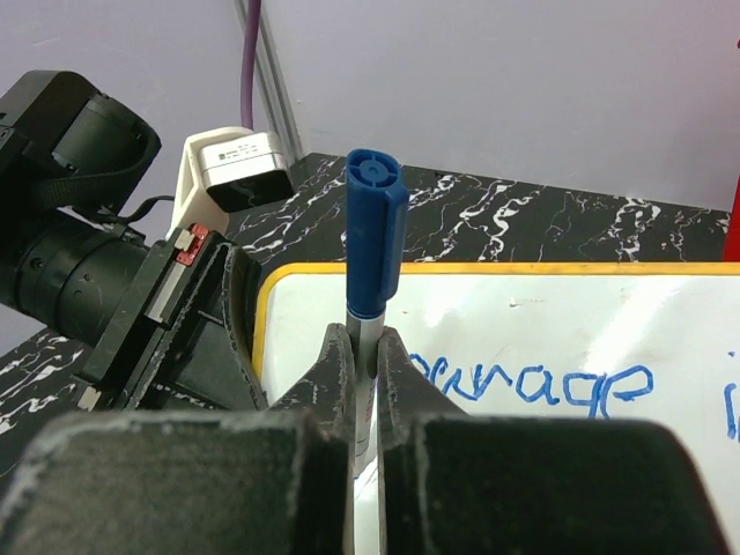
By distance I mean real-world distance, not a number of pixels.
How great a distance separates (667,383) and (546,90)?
0.43 m

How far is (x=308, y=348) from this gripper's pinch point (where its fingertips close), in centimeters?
8.5

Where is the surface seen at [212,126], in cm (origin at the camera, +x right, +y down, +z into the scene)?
(-23.6, -22.7, 65.5)

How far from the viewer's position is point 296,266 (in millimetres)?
235

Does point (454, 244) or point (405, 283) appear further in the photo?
point (454, 244)

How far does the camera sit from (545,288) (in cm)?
20.0

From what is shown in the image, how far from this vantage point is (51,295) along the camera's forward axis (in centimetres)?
21.6

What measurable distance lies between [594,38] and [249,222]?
46.0 cm

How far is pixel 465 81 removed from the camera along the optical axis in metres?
0.56

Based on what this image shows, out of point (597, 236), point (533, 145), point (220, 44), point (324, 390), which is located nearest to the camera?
point (324, 390)

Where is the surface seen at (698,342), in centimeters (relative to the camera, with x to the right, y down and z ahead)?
(13.4, 2.5, 18.4)

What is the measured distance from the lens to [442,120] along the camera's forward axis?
0.61m

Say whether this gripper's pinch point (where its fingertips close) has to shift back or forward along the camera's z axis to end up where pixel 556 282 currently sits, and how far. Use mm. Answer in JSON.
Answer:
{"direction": "forward", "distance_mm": 51}

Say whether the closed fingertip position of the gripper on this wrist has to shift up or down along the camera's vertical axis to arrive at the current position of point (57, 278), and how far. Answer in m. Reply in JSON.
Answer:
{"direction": "up", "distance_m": 0.021}

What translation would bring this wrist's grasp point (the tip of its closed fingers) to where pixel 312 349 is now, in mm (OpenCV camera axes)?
(-29, 14, 77)

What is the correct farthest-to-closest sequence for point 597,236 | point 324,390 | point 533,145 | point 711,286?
point 533,145
point 597,236
point 711,286
point 324,390

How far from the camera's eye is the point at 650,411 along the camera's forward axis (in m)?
0.18

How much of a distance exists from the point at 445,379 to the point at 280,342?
8.7 centimetres

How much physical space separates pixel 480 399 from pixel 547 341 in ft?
0.13

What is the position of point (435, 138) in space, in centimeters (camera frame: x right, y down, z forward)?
(8.5, -20.2, 63.4)

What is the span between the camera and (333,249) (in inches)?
21.16

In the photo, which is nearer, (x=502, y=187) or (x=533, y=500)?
(x=533, y=500)

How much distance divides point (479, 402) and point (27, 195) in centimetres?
23.5

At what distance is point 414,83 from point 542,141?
0.607 feet

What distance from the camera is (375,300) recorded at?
0.12 meters

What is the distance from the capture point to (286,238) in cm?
57.2

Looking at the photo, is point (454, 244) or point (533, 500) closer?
point (533, 500)
